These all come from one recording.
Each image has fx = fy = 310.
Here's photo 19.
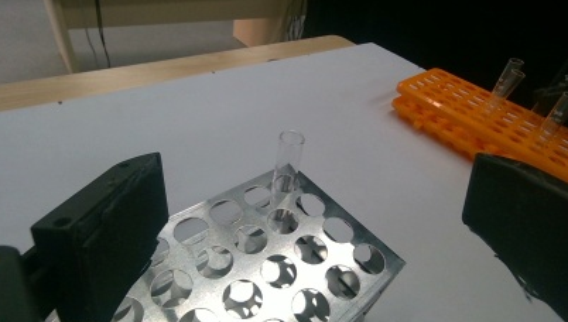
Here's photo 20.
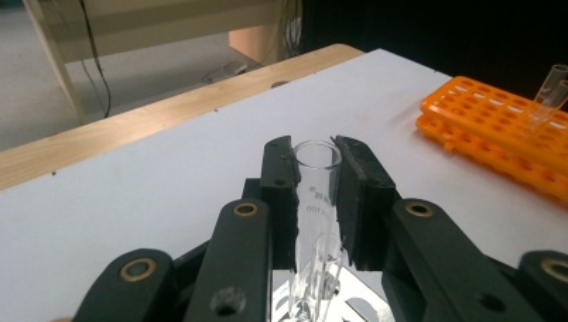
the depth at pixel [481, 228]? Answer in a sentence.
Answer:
It's 11.6 inches away.
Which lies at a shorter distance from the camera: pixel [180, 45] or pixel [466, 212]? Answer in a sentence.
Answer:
It looks like pixel [466, 212] is nearer.
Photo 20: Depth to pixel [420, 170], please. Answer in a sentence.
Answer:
The camera is 13.9 inches from pixel [420, 170].
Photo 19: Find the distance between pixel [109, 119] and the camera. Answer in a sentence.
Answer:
That's 13.3 inches.
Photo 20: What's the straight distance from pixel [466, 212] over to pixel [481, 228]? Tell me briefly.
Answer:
Roughly 0.8 inches.
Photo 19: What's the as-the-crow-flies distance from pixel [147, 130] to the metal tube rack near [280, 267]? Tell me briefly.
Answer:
9.6 inches
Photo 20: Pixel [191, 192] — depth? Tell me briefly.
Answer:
Somewhere near 12.1 inches.
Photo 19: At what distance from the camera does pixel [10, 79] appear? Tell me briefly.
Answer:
Roughly 59.2 inches from the viewpoint.
